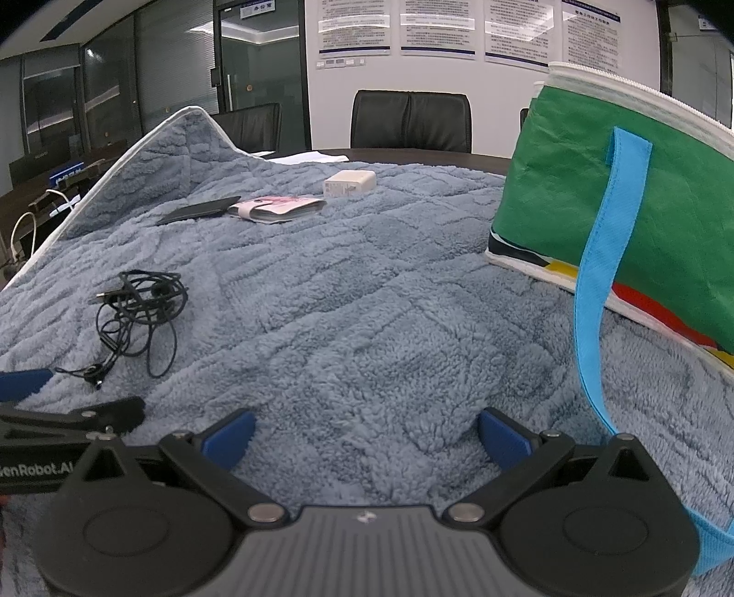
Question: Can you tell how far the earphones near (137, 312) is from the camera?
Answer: about 16.2 cm

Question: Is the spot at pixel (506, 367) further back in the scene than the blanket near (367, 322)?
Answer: no

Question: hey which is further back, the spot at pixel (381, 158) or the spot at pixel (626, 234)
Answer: the spot at pixel (381, 158)

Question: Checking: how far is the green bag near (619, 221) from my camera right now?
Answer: about 12.1 cm

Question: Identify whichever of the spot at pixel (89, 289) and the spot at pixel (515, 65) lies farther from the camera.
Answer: the spot at pixel (515, 65)

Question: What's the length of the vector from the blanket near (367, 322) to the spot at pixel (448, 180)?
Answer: about 33.6 cm

